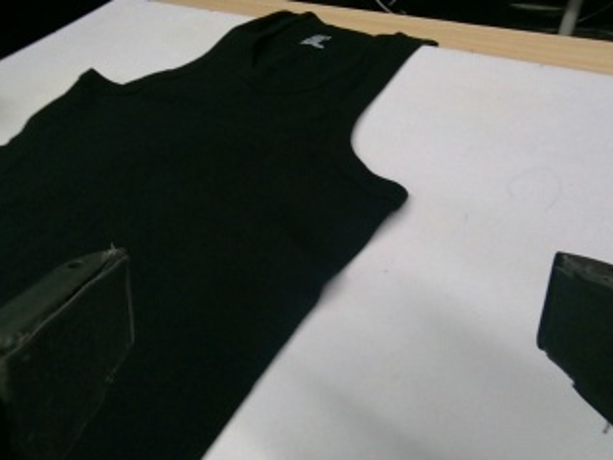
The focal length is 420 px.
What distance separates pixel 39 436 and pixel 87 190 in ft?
0.975

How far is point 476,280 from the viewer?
0.728 feet

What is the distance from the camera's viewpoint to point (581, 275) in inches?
3.25

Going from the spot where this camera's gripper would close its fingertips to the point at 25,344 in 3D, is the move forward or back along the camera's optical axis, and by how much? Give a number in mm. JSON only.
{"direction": "back", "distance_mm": 57}

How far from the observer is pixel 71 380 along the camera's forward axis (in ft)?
0.217

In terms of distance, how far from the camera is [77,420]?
0.222 ft

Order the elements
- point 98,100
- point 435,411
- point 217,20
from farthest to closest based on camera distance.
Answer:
1. point 217,20
2. point 98,100
3. point 435,411

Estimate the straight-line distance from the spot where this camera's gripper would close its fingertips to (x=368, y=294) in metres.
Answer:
0.120

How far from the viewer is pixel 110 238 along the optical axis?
0.277 m

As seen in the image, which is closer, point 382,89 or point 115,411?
point 115,411

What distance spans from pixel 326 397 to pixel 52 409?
149mm

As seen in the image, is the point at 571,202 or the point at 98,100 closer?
the point at 571,202

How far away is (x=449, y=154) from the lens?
29.0cm

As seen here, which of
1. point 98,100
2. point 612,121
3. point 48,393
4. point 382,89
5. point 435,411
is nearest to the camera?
point 48,393

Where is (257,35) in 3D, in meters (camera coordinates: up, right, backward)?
(0.206, -0.052, -0.439)

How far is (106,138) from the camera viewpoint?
0.363m

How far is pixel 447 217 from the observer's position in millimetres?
253

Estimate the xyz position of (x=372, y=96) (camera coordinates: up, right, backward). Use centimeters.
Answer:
(11.1, 5.5, -34.8)

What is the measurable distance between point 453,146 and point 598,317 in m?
0.233

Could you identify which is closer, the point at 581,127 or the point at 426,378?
the point at 426,378

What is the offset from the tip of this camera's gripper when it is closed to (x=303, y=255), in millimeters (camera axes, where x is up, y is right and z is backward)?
(-9, -7, -134)

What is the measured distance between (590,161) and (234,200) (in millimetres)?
229

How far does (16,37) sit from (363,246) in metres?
0.646

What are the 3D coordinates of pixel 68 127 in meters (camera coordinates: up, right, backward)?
(0.098, -0.227, -0.387)

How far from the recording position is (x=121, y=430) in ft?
0.629

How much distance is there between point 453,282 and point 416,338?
39 millimetres

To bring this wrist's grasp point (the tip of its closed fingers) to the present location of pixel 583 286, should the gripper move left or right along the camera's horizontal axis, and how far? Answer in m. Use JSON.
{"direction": "right", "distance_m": 0.049}
